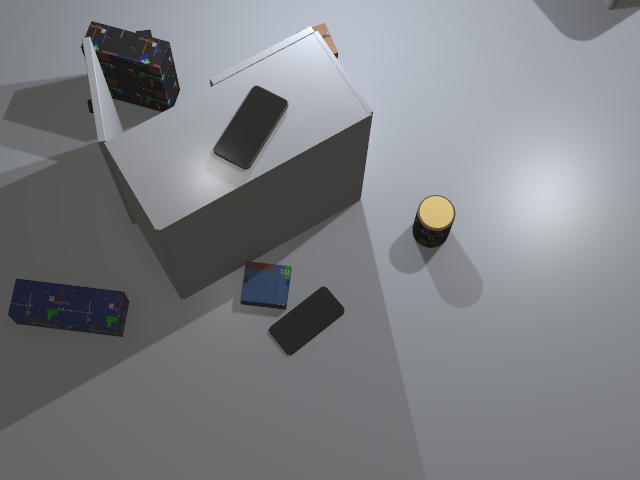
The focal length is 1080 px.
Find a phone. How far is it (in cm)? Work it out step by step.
Position in the image: (251, 127)
Edges: (234, 116), (268, 137)
Apparent size = √((268 - 234)² + (137 - 116)²) = 40 px
True size ≈ 6.9 cm
Distance = focal length · true size / apparent size = 1080 · 6.9 / 40 = 186.3 cm
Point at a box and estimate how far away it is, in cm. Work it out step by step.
Position in the image: (265, 285)
Edges: (243, 282), (288, 287)
Apparent size = √((288 - 243)² + (287 - 282)²) = 45 px
True size ≈ 8.8 cm
Distance = focal length · true size / apparent size = 1080 · 8.8 / 45 = 211.2 cm
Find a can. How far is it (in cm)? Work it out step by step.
Position in the image: (433, 221)
Edges: (416, 215), (450, 227)
Apparent size = √((450 - 416)² + (227 - 215)²) = 36 px
True size ≈ 6.9 cm
Distance = focal length · true size / apparent size = 1080 · 6.9 / 36 = 207.0 cm
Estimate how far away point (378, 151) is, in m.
2.258
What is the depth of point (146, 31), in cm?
230.8
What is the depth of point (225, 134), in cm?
182.1
